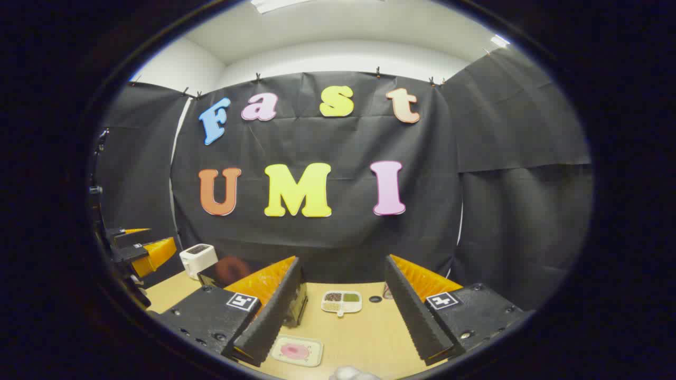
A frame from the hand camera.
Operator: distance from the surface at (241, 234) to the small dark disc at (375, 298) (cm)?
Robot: Around 73.2 centimetres.
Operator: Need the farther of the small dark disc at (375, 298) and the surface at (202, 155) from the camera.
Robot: the surface at (202, 155)
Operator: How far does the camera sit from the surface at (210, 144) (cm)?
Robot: Around 78.5 centimetres.
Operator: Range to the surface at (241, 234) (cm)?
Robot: About 75.2 centimetres from the camera.
